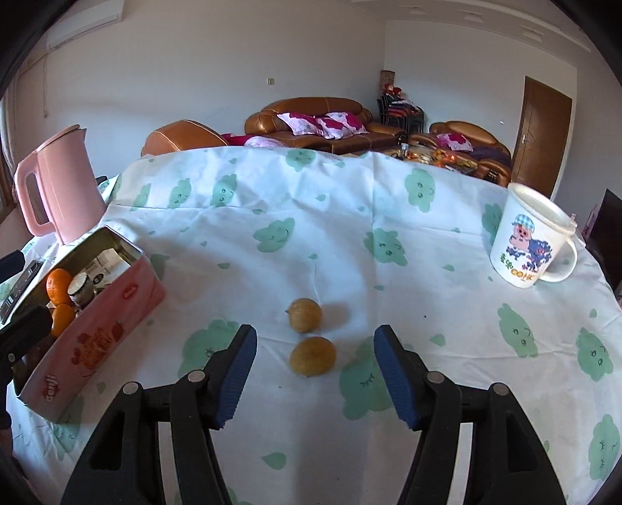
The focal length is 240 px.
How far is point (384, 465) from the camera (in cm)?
9.6
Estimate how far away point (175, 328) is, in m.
0.167
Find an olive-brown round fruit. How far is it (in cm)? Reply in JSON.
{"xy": [314, 356], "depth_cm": 13.7}
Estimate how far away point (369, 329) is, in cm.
16.6
